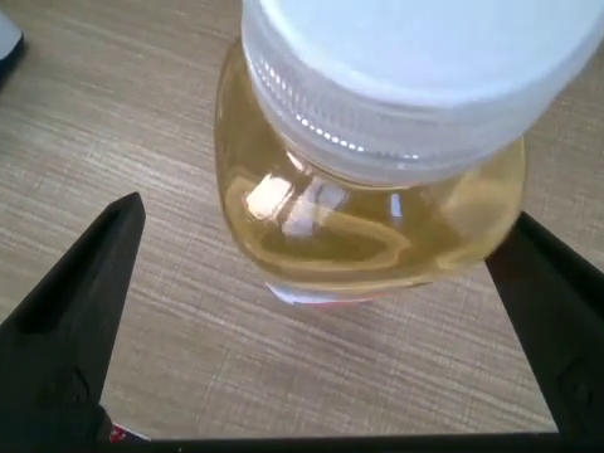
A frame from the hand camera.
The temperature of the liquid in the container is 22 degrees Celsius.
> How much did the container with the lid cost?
I can't tell its price from the photo.
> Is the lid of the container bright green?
No, the lid is white.
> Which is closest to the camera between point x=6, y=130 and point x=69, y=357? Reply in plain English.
Looks like point x=69, y=357.
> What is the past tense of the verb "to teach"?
The past tense of "to teach" is "taught".
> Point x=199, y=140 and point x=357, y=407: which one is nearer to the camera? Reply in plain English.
That would be point x=357, y=407.
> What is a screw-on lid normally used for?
It is normally used to close a container so its contents don't spill out.
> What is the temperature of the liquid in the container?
The liquid is at 22 degrees Celsius.
